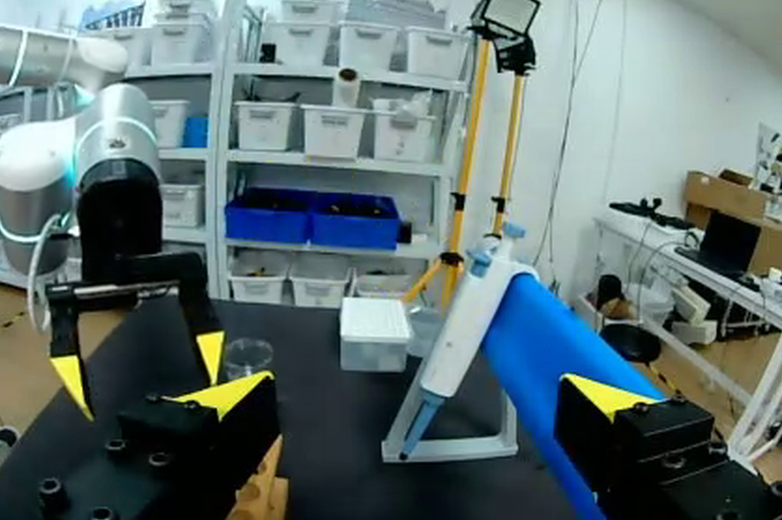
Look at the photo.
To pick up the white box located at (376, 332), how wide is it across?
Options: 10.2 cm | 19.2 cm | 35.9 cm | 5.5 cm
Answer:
10.2 cm
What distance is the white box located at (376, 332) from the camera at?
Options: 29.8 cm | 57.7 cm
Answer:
57.7 cm
